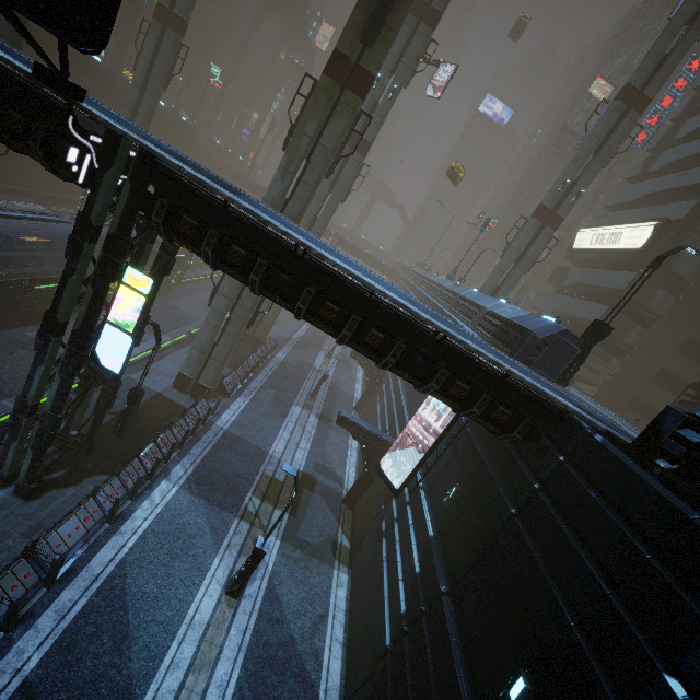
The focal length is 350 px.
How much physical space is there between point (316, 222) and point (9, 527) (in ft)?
80.2

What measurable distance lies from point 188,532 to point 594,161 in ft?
112

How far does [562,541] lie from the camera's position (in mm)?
7391

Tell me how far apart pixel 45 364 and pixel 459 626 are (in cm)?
1358

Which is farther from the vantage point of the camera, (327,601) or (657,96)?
(657,96)

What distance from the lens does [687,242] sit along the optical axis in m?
26.3

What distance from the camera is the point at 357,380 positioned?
128ft

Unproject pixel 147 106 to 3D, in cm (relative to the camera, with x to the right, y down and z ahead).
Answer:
(-1527, -1832, 2634)

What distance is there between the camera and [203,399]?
20141mm

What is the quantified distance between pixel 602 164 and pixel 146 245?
30.6 m

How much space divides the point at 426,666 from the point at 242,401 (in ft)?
58.0

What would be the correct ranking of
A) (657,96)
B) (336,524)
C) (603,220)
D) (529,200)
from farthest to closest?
(529,200) → (657,96) → (603,220) → (336,524)

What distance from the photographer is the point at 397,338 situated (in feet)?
30.0

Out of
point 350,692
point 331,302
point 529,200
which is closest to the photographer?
point 331,302

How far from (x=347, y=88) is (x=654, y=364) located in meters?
31.0

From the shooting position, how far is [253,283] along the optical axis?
8883mm

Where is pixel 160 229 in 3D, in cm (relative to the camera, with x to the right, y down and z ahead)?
(-470, -299, 867)

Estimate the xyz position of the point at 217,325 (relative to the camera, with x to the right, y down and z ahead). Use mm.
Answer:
(-7416, -1373, 19531)

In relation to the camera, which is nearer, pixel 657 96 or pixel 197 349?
pixel 197 349

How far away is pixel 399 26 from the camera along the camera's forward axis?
1538 cm

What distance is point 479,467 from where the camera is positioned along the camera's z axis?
1135 cm

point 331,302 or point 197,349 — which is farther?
point 197,349

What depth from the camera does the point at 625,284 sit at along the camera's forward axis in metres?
27.2
